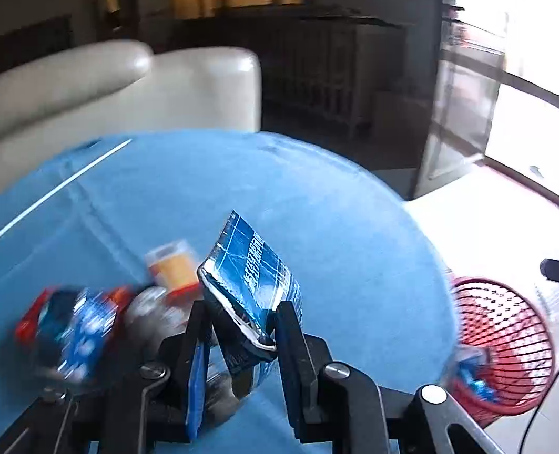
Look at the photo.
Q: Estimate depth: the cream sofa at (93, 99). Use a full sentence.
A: The cream sofa at (93, 99) lies at roughly 64 cm from the camera.
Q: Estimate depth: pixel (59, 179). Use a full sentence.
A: Pixel (59, 179) lies at roughly 57 cm from the camera.
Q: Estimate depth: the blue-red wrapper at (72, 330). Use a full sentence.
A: The blue-red wrapper at (72, 330) lies at roughly 24 cm from the camera.
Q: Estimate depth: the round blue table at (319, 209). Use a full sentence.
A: The round blue table at (319, 209) lies at roughly 50 cm from the camera.
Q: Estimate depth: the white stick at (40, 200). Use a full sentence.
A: The white stick at (40, 200) lies at roughly 50 cm from the camera.
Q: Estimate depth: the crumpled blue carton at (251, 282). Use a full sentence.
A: The crumpled blue carton at (251, 282) lies at roughly 12 cm from the camera.
